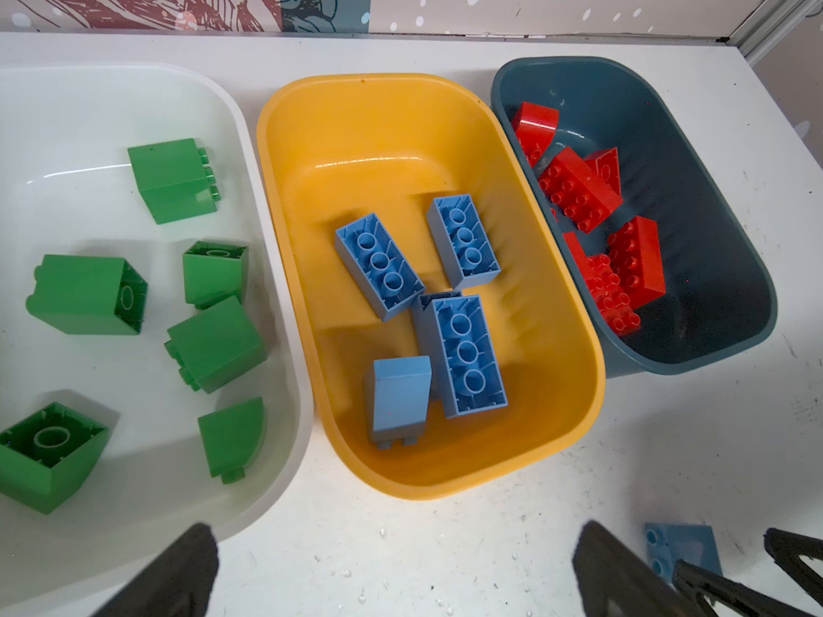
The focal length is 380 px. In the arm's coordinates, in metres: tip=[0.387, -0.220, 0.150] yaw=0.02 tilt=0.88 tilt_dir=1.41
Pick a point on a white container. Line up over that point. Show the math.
White container: at (4, 181)
Where the gripper would land: (338, 515)
Error right in the picture ~ -0.210 m
Error up in the picture ~ 0.174 m
Picture right, in the arm's axes = (cos(yaw), sin(yaw)) = (cos(0.02), sin(0.02)) = (1.000, 0.020)
Picture up, in the arm's axes = (-sin(yaw), cos(yaw)) = (-0.020, 1.000)
Move = error right * picture right + error up * picture up = -0.210 * (1.000, 0.020) + 0.174 * (-0.020, 1.000) = (-0.213, 0.170) m
Goal = tip + move = (0.387, -0.220) + (-0.213, 0.170) = (0.174, -0.050) m
Distance to move = sqrt((-0.213)**2 + 0.170**2) = 0.273 m
Lined up already (within 0.02 m)? 0.273 >= 0.02, so no
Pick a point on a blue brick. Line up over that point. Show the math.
Blue brick: at (390, 283)
Where the gripper would land: (338, 515)
Error right in the picture ~ 0.027 m
Error up in the picture ~ 0.132 m
Picture right, in the arm's axes = (cos(yaw), sin(yaw)) = (cos(0.02), sin(0.02)) = (1.000, 0.020)
Picture up, in the arm's axes = (-sin(yaw), cos(yaw)) = (-0.020, 1.000)
Move = error right * picture right + error up * picture up = 0.027 * (1.000, 0.020) + 0.132 * (-0.020, 1.000) = (0.024, 0.133) m
Goal = tip + move = (0.387, -0.220) + (0.024, 0.133) = (0.411, -0.087) m
Distance to move = sqrt(0.024**2 + 0.133**2) = 0.135 m
Lined up already (within 0.02 m)? 0.135 >= 0.02, so no
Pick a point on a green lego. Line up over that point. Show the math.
Green lego: at (45, 452)
Where the gripper would land: (338, 515)
Error right in the picture ~ -0.141 m
Error up in the picture ~ 0.029 m
Picture right, in the arm's axes = (cos(yaw), sin(yaw)) = (cos(0.02), sin(0.02)) = (1.000, 0.020)
Picture up, in the arm's axes = (-sin(yaw), cos(yaw)) = (-0.020, 1.000)
Move = error right * picture right + error up * picture up = -0.141 * (1.000, 0.020) + 0.029 * (-0.020, 1.000) = (-0.142, 0.026) m
Goal = tip + move = (0.387, -0.220) + (-0.142, 0.026) = (0.245, -0.194) m
Distance to move = sqrt((-0.142)**2 + 0.026**2) = 0.144 m
Lined up already (within 0.02 m)? 0.144 >= 0.02, so no
